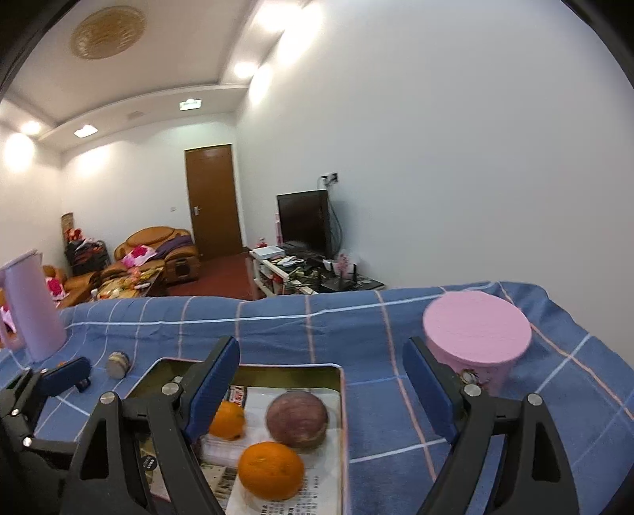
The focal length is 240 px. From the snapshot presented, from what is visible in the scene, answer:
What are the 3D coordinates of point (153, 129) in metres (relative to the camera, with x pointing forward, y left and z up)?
(2.993, 2.947, 2.545)

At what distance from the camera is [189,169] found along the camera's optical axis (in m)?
3.555

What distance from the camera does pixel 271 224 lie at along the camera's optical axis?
288.9 cm

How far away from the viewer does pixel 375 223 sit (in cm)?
131.9

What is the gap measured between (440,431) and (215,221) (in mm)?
4497

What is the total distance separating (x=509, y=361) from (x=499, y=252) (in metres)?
0.800

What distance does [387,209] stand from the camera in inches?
47.84

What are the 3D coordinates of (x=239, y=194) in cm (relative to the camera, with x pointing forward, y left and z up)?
(414.1, 147.4, 143.5)

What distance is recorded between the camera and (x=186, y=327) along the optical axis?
11.52 inches

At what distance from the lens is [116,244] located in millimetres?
3081

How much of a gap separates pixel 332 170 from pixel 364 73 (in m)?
0.711

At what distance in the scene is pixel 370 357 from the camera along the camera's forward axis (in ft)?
0.849

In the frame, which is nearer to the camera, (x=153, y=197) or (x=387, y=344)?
(x=387, y=344)

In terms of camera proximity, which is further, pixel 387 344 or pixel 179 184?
pixel 179 184

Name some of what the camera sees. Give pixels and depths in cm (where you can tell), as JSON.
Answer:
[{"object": "pink kettle", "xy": [33, 305]}, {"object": "pink lidded cup", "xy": [478, 335], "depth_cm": 16.0}, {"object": "purple-brown fruit", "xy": [296, 417], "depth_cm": 15.4}]

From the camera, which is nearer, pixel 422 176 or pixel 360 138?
pixel 422 176

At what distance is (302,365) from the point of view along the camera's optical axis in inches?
8.23

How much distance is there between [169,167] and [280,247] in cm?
293.9
